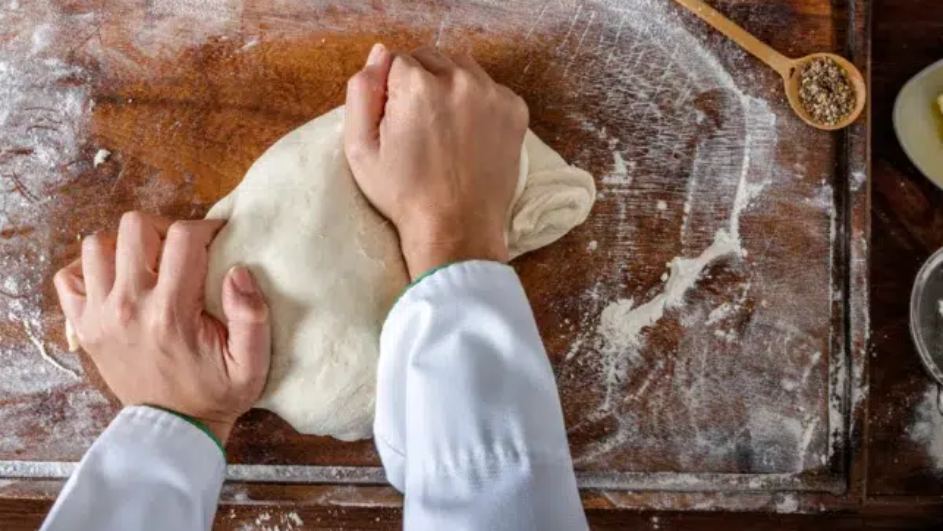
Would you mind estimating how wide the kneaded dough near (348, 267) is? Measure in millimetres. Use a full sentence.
Side to side, the width of the kneaded dough near (348, 267) is about 164 millimetres.

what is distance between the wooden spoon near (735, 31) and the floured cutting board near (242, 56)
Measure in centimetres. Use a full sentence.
The Euclidean distance from the wooden spoon near (735, 31) to the floured cutting board near (242, 56) measures 28.2 centimetres.

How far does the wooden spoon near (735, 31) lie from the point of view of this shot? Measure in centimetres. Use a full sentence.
The z-distance from the camera to the wooden spoon near (735, 31) is 65.3 centimetres.

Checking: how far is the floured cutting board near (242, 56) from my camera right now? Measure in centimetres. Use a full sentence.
The floured cutting board near (242, 56) sits 67.3 centimetres from the camera.

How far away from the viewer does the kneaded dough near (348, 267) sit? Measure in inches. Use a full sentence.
The range from the camera to the kneaded dough near (348, 267) is 24.3 inches.

